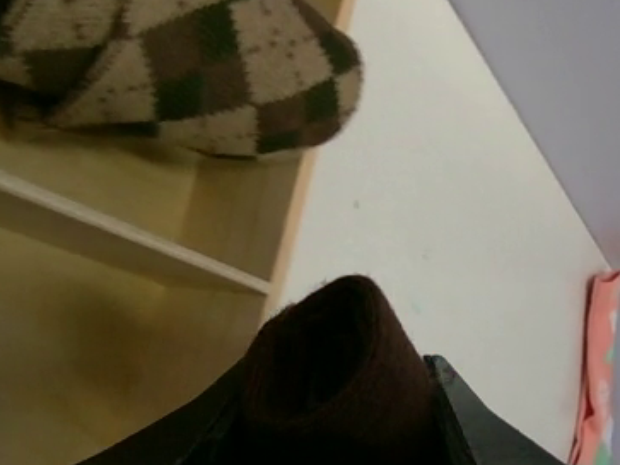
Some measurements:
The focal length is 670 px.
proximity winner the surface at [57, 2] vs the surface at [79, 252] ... the surface at [57, 2]
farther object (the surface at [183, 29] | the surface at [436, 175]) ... the surface at [436, 175]
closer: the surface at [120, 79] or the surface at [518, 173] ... the surface at [120, 79]
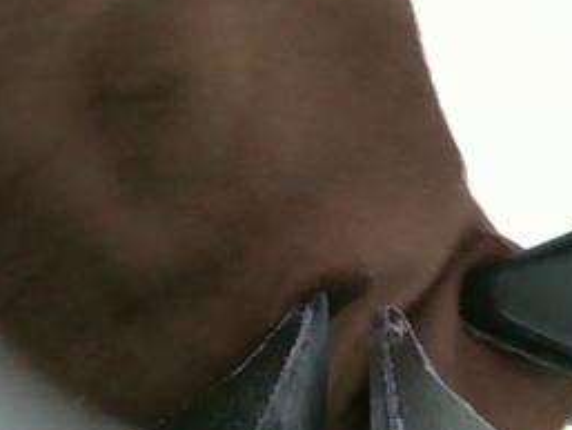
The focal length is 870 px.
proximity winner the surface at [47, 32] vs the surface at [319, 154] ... the surface at [47, 32]
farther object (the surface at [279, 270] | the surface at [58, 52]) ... the surface at [279, 270]
